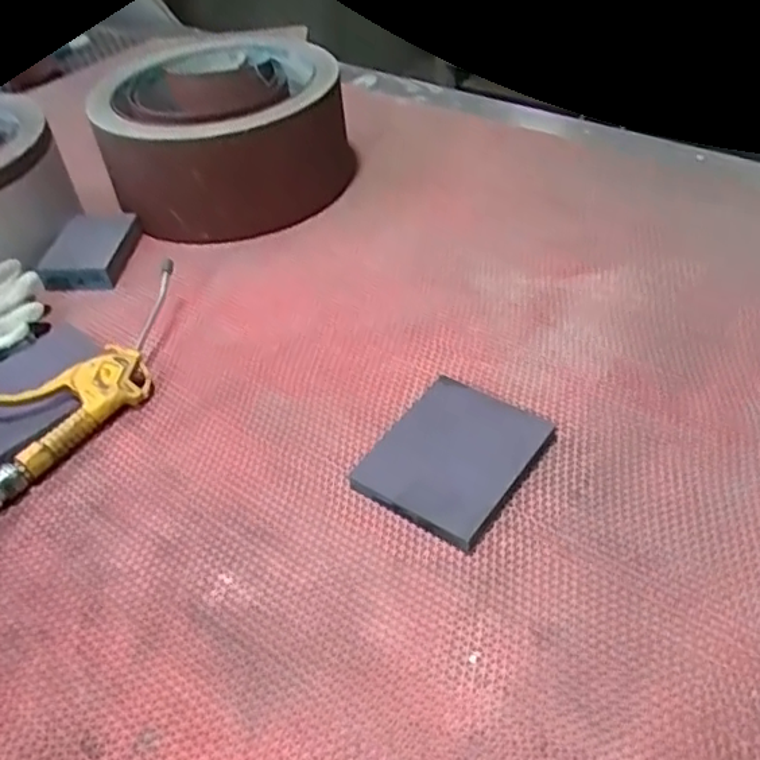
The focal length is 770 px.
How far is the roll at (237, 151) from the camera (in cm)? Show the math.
Endpoints: (92, 131), (346, 131)
Real size ≈ 28.4 cm
Size in pixels = 346 - 92 = 254 px
Depth = focal length · real size / size in pixels = 770 · 28.4 / 254 = 86.1 cm
